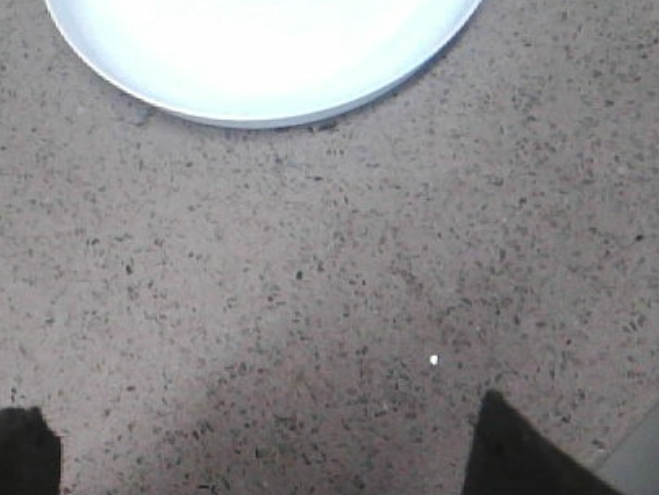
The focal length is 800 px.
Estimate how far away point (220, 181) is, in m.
0.300
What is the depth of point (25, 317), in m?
0.289
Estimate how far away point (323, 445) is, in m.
0.261
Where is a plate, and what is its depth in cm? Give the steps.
Location: (251, 28)
Edges: (59, 28), (459, 28)
Apparent size = 459 - 59 = 400 px
True size ≈ 15.1 cm
Distance from the camera = focal length · true size / apparent size = 800 · 15.1 / 400 = 30.2 cm
